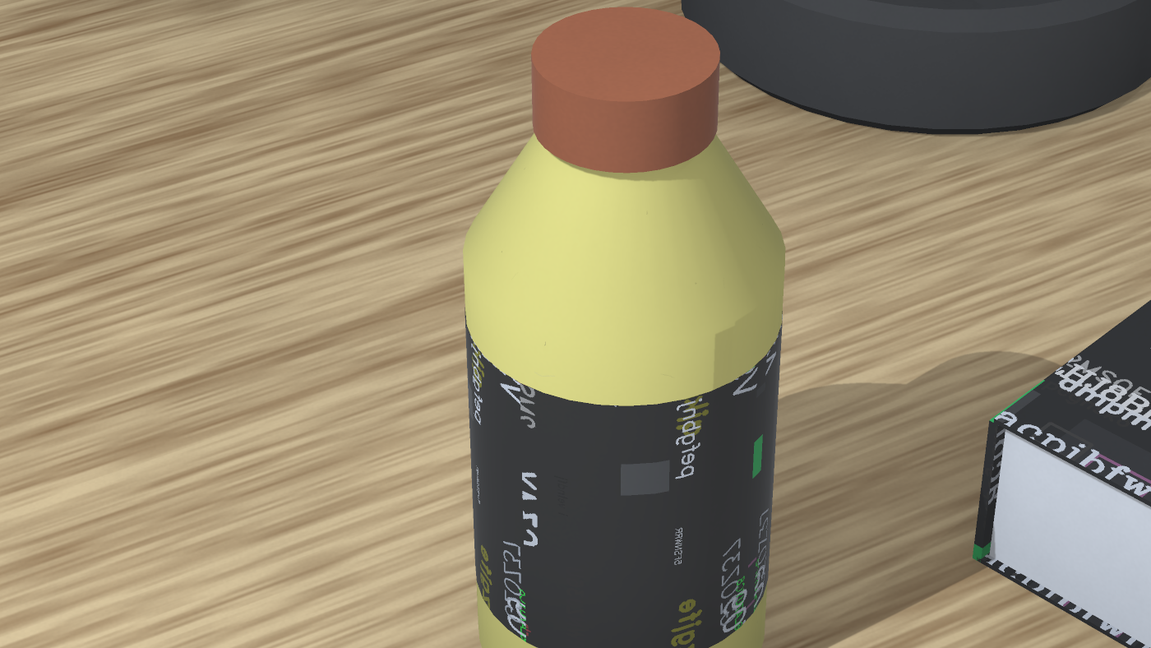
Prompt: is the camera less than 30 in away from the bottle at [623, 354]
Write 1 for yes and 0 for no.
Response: 1

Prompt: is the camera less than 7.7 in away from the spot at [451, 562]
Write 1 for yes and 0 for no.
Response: 0

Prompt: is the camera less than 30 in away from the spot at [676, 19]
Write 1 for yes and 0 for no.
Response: 1

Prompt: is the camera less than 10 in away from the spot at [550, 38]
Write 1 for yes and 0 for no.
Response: 0

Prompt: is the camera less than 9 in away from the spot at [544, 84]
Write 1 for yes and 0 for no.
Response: 0

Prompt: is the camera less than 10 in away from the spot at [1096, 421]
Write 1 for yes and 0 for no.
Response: 0

